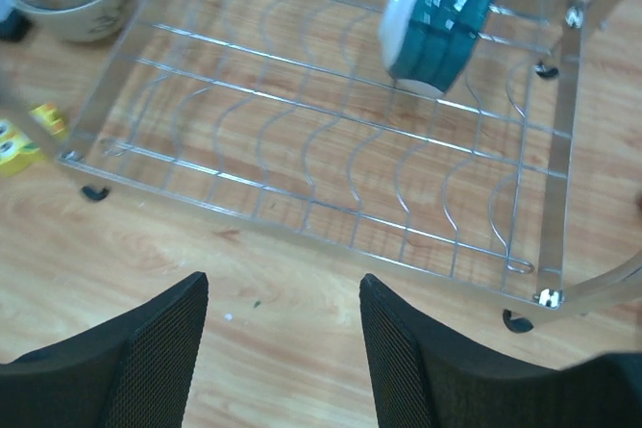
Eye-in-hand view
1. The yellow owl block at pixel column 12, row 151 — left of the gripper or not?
Yes
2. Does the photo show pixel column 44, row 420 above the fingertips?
No
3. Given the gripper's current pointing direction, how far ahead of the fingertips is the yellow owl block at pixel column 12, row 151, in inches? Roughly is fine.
8 inches
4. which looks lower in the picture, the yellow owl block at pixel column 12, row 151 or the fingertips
The fingertips
